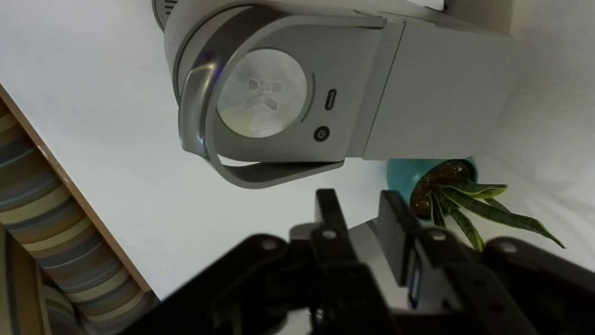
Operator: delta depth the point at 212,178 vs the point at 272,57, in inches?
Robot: Depth difference is 16.3 inches.
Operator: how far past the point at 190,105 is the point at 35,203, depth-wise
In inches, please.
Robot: 16.5 inches, approximately.
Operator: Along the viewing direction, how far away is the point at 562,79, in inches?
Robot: I'd estimate 29.6 inches.
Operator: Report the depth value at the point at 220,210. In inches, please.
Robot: Its depth is about 27.8 inches.
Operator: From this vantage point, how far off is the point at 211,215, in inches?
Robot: It's 27.8 inches away.
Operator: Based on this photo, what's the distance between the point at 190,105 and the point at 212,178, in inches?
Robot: My estimate is 18.1 inches.
